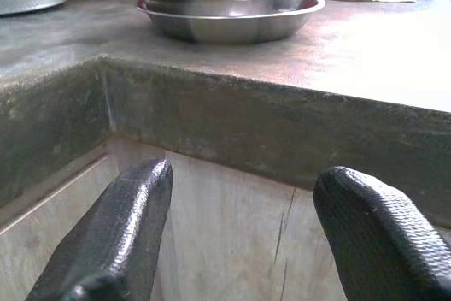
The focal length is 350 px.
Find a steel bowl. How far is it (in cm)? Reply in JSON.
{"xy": [278, 25], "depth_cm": 30.3}
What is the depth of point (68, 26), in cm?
40.4
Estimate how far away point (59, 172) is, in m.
0.28
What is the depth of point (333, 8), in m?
0.50
